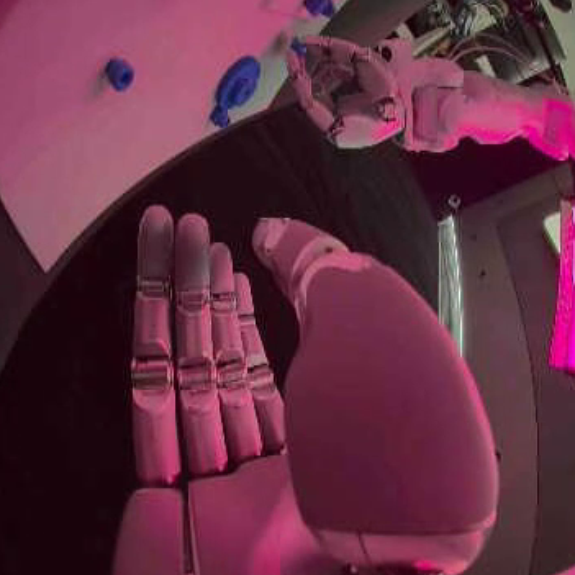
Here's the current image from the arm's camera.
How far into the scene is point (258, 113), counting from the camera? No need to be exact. 36 cm
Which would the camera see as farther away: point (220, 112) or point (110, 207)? Point (220, 112)
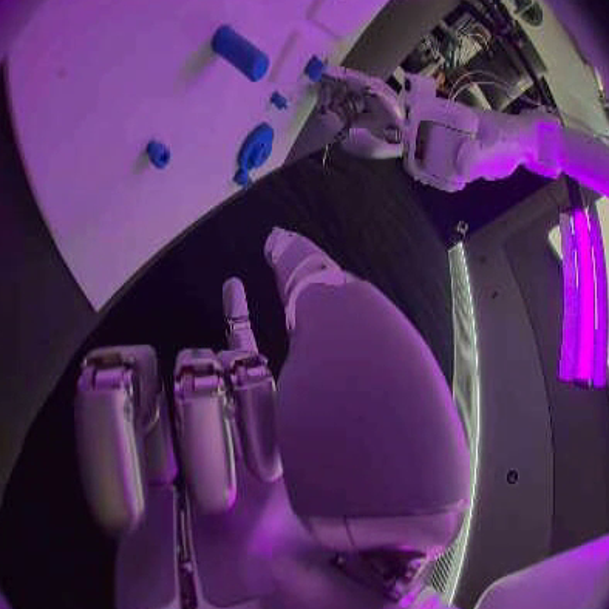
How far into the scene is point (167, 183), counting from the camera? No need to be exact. 16 cm
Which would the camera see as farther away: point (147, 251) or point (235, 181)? Point (235, 181)
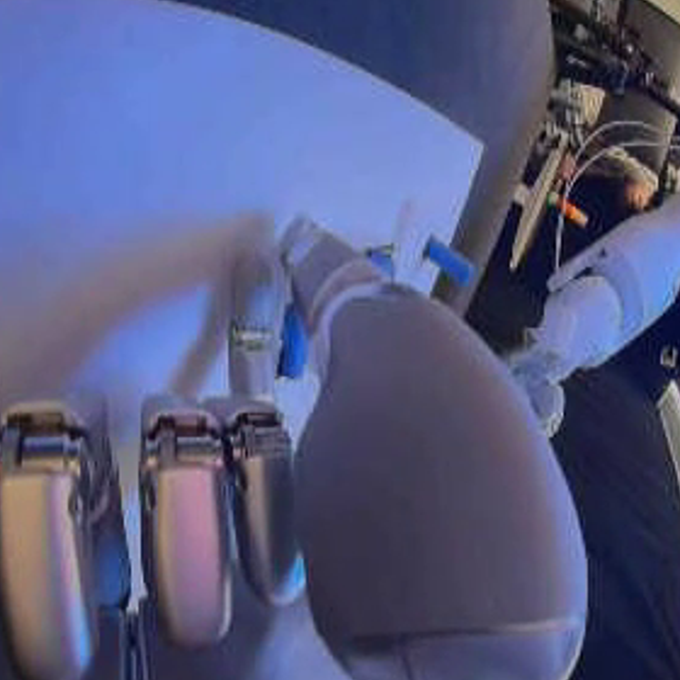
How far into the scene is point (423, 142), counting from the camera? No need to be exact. 21 cm
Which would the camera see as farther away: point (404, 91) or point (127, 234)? Point (404, 91)
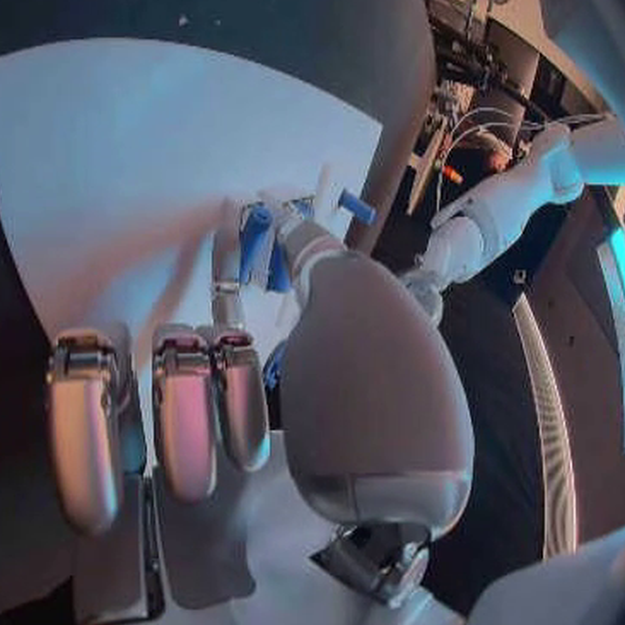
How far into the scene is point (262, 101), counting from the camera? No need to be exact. 11 cm
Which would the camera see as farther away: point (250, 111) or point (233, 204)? Point (233, 204)
